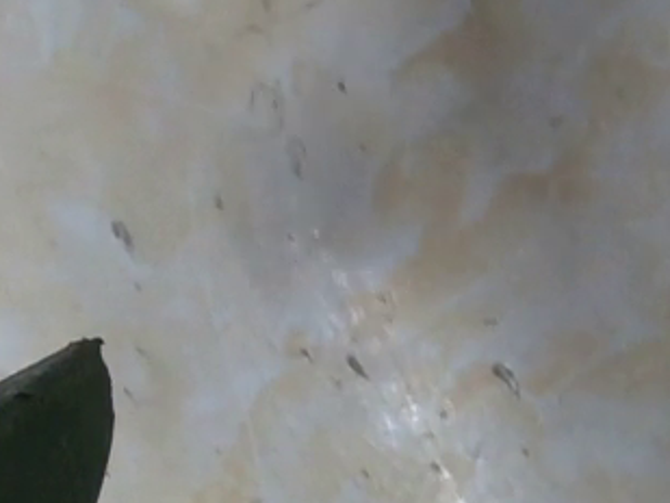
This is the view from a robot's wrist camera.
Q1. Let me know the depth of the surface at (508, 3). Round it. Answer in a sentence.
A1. From where the picture was taken, the surface at (508, 3) is about 15 cm away.

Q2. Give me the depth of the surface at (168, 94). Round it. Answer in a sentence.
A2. The estimated depth of the surface at (168, 94) from the camera is 18 cm.

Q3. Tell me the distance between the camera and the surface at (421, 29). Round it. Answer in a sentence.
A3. The depth at the surface at (421, 29) is 16 cm.

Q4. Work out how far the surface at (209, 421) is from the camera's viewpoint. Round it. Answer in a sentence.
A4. The photo places the surface at (209, 421) at a depth of 20 cm.

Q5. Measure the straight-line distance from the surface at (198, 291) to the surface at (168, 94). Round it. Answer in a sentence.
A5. Measured point to point, the surface at (198, 291) and the surface at (168, 94) are 4 cm apart.

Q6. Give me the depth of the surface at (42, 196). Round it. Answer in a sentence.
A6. The depth of the surface at (42, 196) is 20 cm.

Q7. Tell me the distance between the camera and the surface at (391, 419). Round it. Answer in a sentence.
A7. From the look of it, the surface at (391, 419) is 18 cm from the camera.

